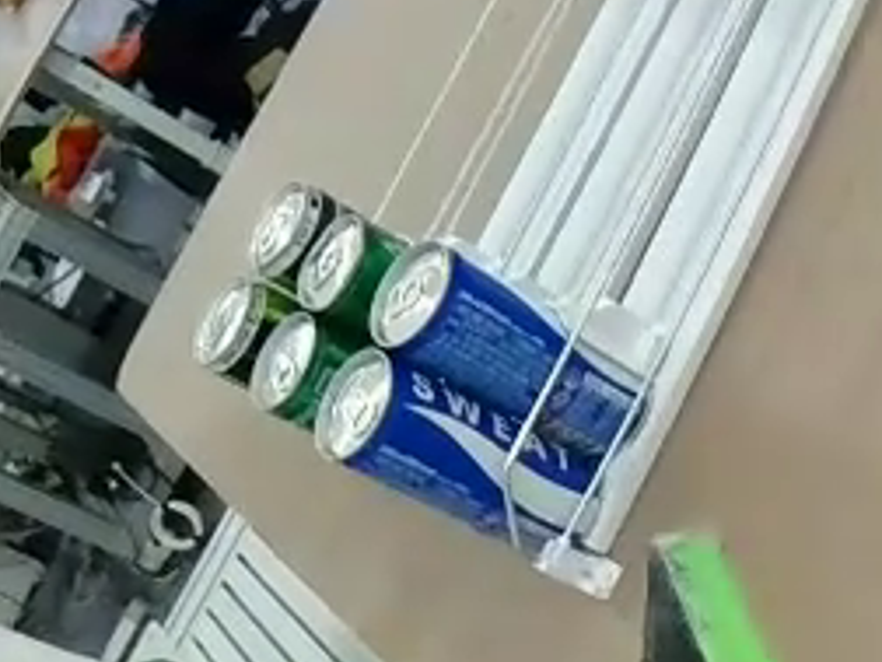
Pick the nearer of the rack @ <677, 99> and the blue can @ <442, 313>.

The blue can

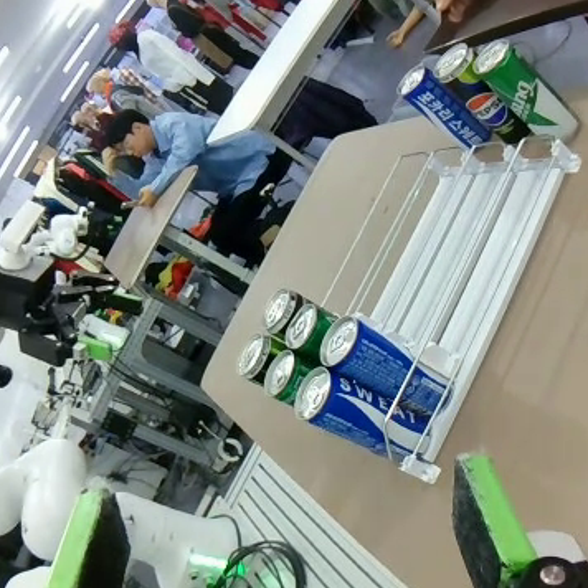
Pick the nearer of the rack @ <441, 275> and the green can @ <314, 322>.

The green can

